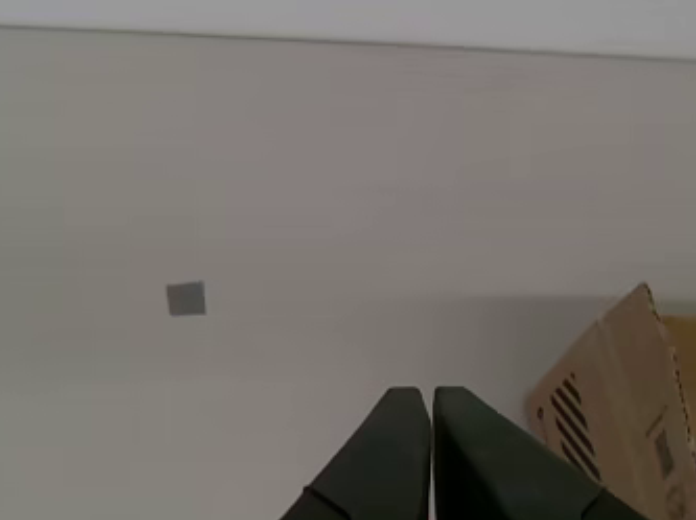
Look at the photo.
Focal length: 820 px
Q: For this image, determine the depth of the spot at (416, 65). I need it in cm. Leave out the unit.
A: 66.0
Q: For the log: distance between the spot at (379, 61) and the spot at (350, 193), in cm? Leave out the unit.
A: 13.8
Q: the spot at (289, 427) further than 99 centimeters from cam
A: No.
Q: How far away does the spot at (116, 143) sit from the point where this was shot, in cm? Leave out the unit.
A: 56.7
